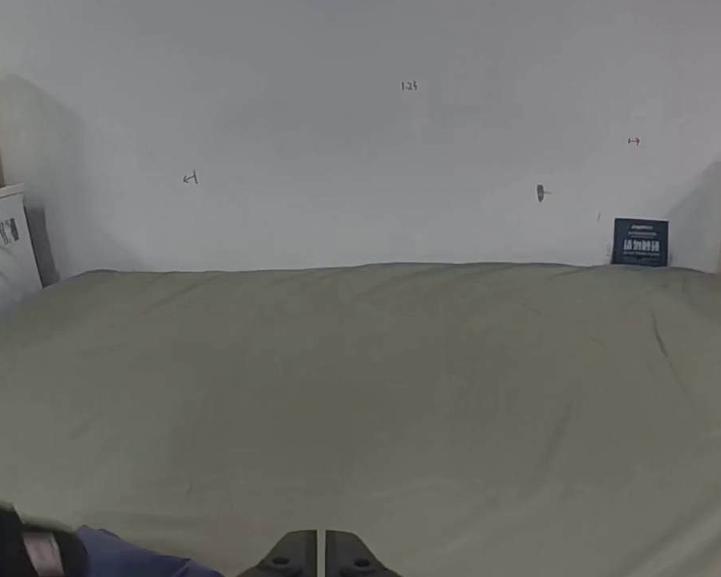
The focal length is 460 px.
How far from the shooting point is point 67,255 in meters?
1.389

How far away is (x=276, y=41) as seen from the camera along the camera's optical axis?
43.74 inches

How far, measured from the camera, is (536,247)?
119.4 centimetres

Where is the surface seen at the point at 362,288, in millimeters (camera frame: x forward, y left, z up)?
(970, -4, 0)

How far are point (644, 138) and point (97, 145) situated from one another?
1.610m

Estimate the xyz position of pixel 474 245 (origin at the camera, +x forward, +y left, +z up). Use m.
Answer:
(1.215, -0.309, 0.120)

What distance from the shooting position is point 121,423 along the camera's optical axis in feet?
1.670

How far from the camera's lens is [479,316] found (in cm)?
79.4

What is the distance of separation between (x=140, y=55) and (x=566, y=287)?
1.310 metres

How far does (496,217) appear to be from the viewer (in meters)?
1.185

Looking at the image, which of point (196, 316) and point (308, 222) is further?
point (308, 222)

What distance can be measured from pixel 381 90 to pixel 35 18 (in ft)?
4.016

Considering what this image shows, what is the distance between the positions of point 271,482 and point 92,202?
1294 mm

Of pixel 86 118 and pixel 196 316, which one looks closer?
pixel 196 316

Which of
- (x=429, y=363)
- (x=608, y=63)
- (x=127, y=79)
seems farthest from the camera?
(x=127, y=79)

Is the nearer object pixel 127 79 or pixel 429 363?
pixel 429 363

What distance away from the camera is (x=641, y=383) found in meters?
0.541

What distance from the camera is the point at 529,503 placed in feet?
1.212

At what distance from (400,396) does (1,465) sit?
517 mm

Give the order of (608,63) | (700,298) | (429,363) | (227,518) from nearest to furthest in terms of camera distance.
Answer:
(227,518), (429,363), (700,298), (608,63)

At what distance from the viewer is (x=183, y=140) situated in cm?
122.3

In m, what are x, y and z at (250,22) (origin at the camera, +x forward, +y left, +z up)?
(1.099, 0.284, 0.737)

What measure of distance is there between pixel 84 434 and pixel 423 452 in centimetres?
41.7
